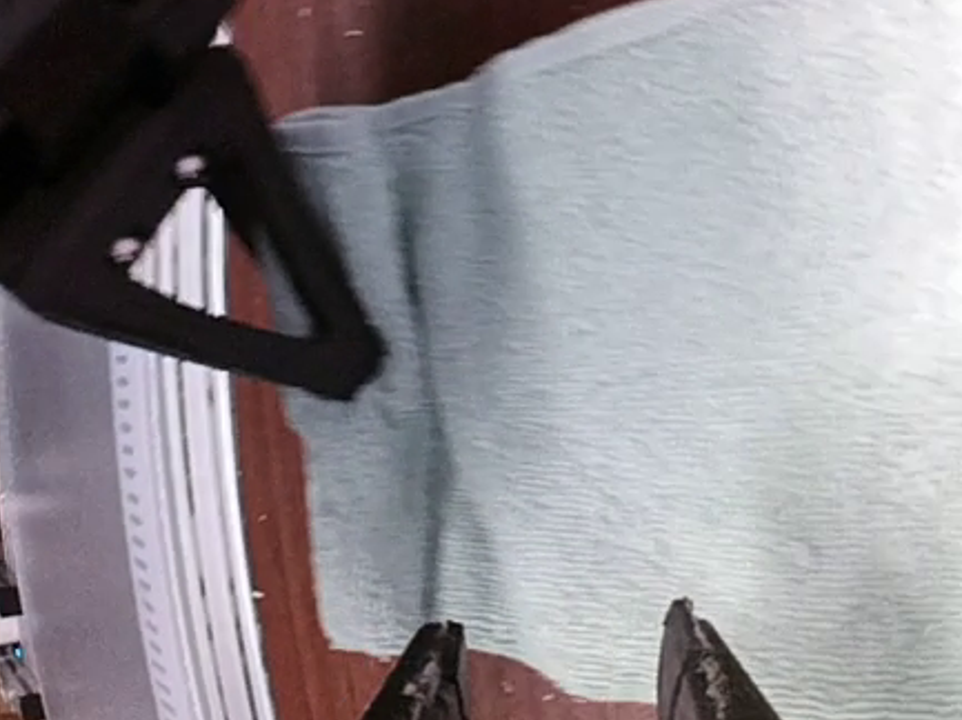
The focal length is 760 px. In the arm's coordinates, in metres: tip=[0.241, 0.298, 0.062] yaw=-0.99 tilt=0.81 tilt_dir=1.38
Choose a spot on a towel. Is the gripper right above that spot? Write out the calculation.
Towel: at (805, 292)
Spot straight below the gripper: (726, 563)
Offset right in the picture ≈ 0.017 m
Offset up in the picture ≈ 0.050 m
Picture right, in the arm's axes = (cos(yaw), sin(yaw)) = (cos(-0.99), sin(-0.99)) = (0.549, -0.836)
Picture up, in the arm's axes = (-sin(yaw), cos(yaw)) = (0.836, 0.549)
Move = offset right × picture right + offset up × picture up = 0.017 × (0.549, -0.836) + 0.050 × (0.836, 0.549) = (0.051, 0.013) m
New position = tip + move = (0.241, 0.298) + (0.051, 0.013) = (0.292, 0.311) m
Length of the move = √(0.051² + 0.013²) = 0.053 m
Lined up (within 0.02 m)? 0.053 ≥ 0.02, so no
